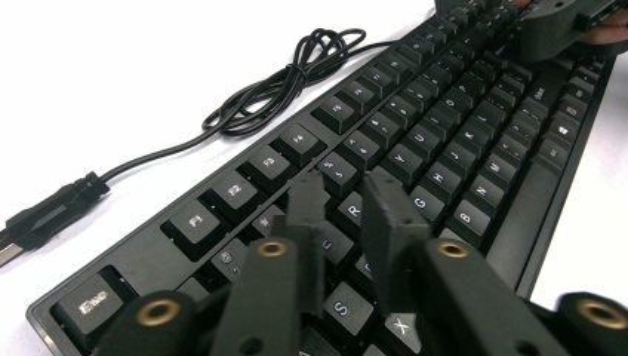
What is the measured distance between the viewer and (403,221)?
0.244ft

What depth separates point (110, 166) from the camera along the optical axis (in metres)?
0.15

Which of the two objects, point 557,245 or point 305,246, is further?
point 557,245

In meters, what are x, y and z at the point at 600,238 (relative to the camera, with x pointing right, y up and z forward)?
(0.149, -0.031, 0.165)

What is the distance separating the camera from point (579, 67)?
22.9cm

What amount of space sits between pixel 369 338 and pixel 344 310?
13mm

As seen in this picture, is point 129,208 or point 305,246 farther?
point 129,208

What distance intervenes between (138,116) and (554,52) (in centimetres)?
20.0

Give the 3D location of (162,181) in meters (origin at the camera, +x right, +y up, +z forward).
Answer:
(-0.070, -0.002, 0.147)

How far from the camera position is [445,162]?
0.15 m

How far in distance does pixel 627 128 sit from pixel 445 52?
14.1 centimetres

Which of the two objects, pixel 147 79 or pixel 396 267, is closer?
pixel 396 267

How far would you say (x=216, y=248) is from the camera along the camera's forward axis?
0.373ft

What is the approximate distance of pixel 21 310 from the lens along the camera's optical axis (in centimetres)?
11.0

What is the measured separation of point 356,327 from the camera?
0.11 m

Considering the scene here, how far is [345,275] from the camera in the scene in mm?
117

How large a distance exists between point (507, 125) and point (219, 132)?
0.16 m

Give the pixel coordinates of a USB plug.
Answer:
(43, 215)
